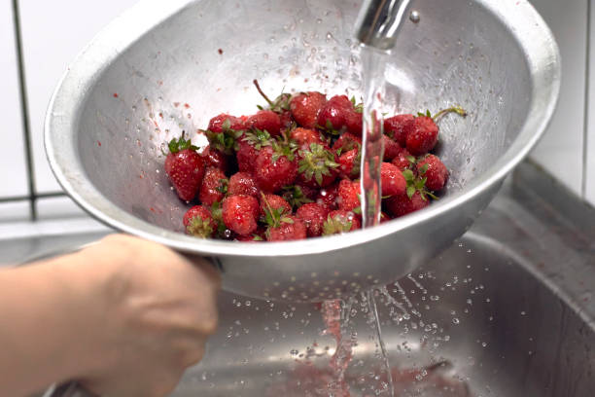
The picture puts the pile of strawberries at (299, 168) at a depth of 62.4 cm.
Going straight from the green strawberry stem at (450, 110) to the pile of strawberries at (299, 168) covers 9.7 cm.
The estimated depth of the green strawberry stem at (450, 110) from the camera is 63.6 cm.
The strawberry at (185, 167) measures 2.2 cm across.
